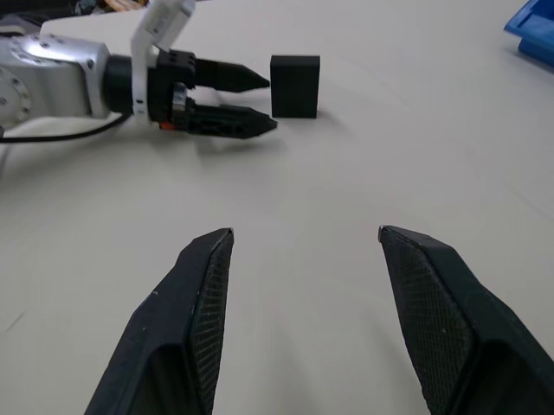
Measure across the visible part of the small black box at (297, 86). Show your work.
True span ≈ 4.3 cm
Endpoints: (271, 86), (318, 86)
Apparent span = 318 - 271 = 47 px
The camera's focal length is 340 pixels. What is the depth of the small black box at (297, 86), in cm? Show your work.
Distance from the camera = focal length × true span / apparent span = 340 × 4.3 / 47 = 31.1 cm
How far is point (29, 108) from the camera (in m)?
0.27
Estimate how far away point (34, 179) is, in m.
0.29
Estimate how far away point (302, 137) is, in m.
0.32
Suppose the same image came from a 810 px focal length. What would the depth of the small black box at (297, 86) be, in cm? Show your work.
Distance from the camera = focal length × true span / apparent span = 810 × 4.3 / 47 = 74.1 cm
